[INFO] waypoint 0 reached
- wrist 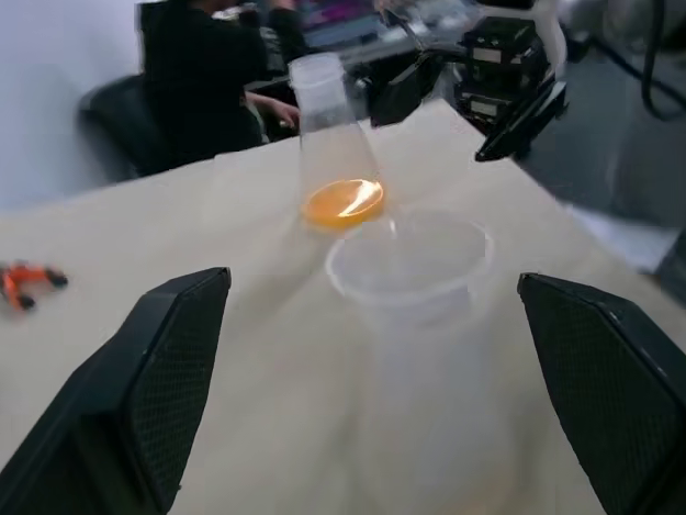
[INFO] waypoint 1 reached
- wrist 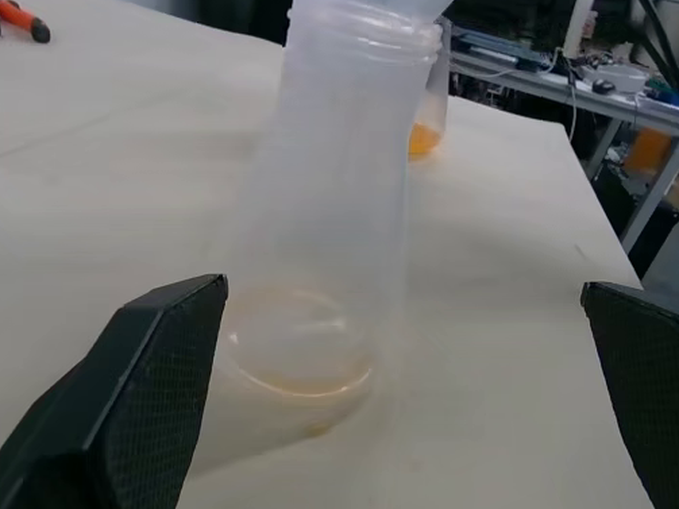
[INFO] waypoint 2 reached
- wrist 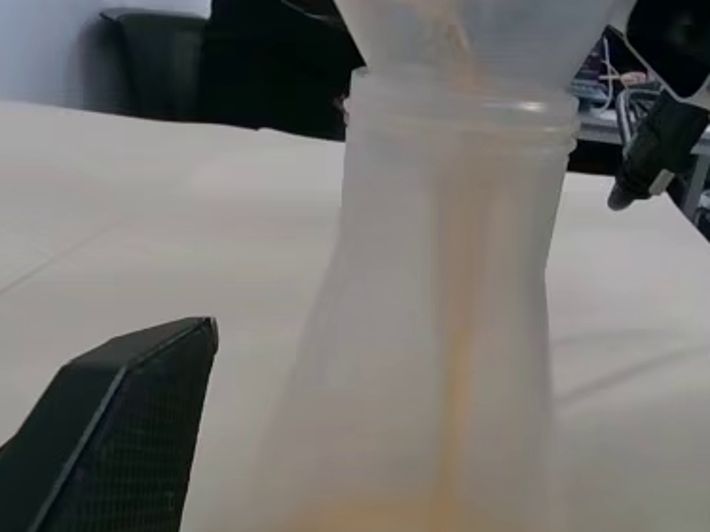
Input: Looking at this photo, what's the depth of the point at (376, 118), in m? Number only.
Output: 0.126
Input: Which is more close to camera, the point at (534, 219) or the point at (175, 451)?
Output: point at (175, 451)
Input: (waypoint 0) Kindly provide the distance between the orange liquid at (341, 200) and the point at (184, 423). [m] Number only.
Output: 0.413
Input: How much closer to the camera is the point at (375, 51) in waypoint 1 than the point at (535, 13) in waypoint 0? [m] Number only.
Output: 0.121
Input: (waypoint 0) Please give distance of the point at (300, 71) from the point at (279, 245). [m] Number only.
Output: 0.182
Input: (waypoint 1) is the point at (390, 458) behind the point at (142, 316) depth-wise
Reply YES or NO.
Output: YES
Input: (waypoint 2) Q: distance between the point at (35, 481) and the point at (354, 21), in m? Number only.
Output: 0.095
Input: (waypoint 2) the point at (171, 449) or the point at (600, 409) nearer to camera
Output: point at (171, 449)
